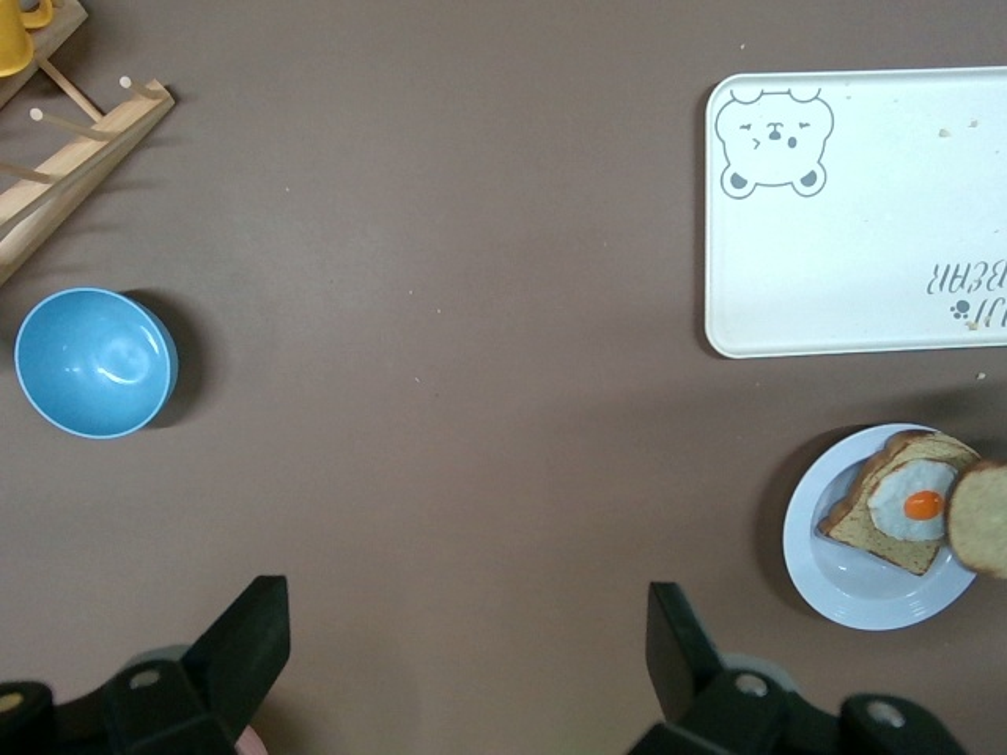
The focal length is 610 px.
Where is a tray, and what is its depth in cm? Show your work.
Position in the image: (858, 184)
Endpoints: (855, 73), (855, 351)
Apparent span = 351 - 73 = 278 px
Physical span ~ 26.6 cm
Depth = focal length * physical span / apparent span = 610 * 26.6 / 278 = 58.4 cm
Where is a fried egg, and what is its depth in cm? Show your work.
Position in the image: (907, 502)
Endpoints: (901, 540), (918, 460)
Apparent span = sqrt((918 - 901)**2 + (540 - 460)**2) = 82 px
Physical span ~ 7.9 cm
Depth = focal length * physical span / apparent span = 610 * 7.9 / 82 = 58.8 cm
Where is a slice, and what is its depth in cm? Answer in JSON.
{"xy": [977, 507], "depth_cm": 54.8}
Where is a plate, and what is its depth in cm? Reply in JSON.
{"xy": [855, 589], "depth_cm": 63.2}
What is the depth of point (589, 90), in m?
0.57
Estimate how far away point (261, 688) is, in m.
0.14
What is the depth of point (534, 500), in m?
0.63
